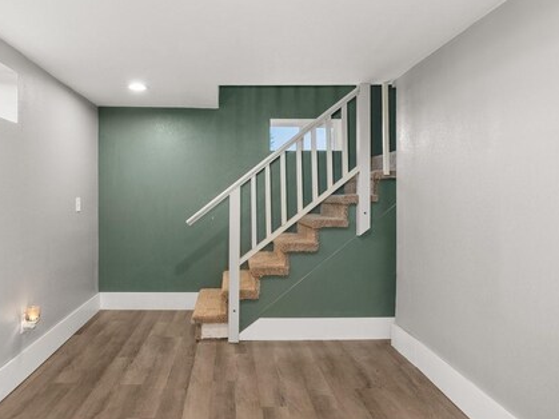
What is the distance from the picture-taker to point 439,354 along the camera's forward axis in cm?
283

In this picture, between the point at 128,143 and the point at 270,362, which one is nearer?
the point at 270,362

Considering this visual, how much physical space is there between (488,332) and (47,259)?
294 cm

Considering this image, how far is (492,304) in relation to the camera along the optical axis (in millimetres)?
2284

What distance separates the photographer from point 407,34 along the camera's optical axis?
8.37 feet

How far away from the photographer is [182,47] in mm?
2600

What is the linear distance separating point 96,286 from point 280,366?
7.59ft

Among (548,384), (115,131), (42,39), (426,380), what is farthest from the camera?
(115,131)

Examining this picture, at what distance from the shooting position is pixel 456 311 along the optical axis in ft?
8.61

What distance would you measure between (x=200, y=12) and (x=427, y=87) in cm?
168

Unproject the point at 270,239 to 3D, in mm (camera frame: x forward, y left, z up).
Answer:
(3607, 92, -255)

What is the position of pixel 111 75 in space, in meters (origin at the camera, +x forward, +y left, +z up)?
(3.14, 1.31, 1.04)

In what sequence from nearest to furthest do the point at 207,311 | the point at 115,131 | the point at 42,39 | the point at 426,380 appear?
1. the point at 42,39
2. the point at 426,380
3. the point at 207,311
4. the point at 115,131

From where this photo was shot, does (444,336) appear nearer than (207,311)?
Yes

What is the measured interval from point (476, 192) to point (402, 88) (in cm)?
137

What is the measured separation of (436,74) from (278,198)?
2016 mm

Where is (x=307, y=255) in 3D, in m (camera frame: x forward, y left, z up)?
(3.64, -0.22, -0.39)

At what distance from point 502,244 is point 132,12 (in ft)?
7.16

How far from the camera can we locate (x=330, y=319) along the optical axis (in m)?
3.68

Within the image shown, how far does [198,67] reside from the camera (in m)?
3.02

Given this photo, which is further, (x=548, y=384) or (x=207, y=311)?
(x=207, y=311)

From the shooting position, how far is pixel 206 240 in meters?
4.41

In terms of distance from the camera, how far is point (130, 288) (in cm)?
436
